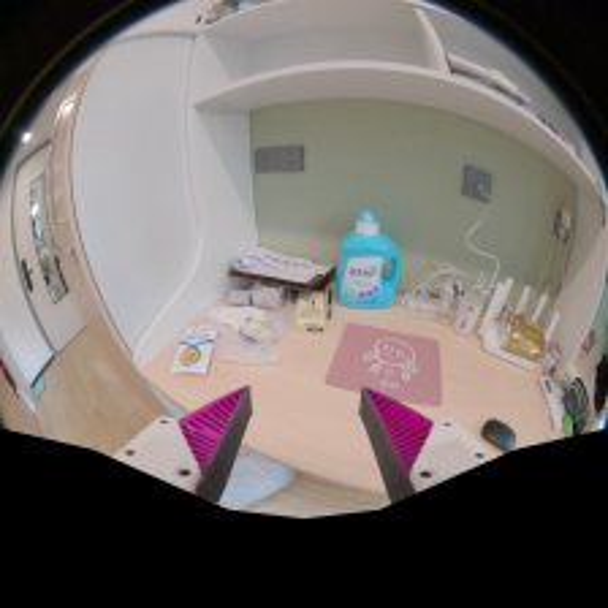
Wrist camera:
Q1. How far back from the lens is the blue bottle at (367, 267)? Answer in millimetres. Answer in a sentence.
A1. From the lens, the blue bottle at (367, 267) is about 606 millimetres away.

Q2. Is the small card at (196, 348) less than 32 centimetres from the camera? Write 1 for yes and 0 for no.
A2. 0

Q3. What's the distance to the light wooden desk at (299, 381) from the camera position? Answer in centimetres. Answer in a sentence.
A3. Along the camera's viewing axis, the light wooden desk at (299, 381) is 48.2 centimetres out.

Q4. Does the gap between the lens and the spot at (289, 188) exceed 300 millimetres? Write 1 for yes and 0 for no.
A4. 1

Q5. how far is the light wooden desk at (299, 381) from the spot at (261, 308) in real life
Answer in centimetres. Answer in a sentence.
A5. Taking depth into account, the spot at (261, 308) and the light wooden desk at (299, 381) are 26.1 centimetres apart.

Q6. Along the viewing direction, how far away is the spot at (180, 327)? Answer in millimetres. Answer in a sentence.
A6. Along the camera's viewing axis, the spot at (180, 327) is 601 millimetres out.

